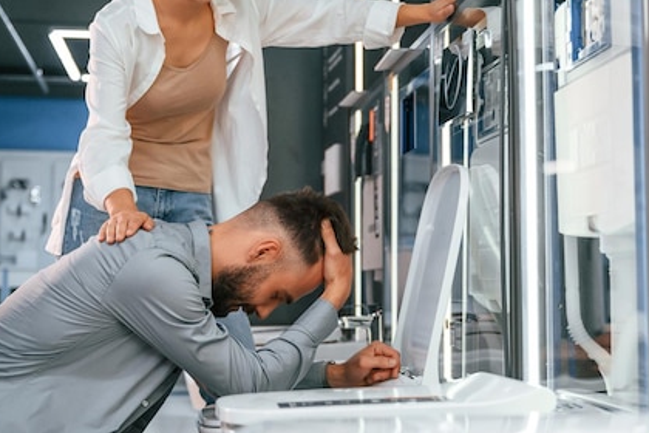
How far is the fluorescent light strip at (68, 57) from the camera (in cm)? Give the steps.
Opposite edges: (72, 28), (72, 81)
Actual span ≈ 29.1 cm
Span in the image = 81 - 28 = 53 px
Focal length ≈ 1150 px
Depth = focal length × actual span / span in the image = 1150 × 29.1 / 53 = 631.4 cm
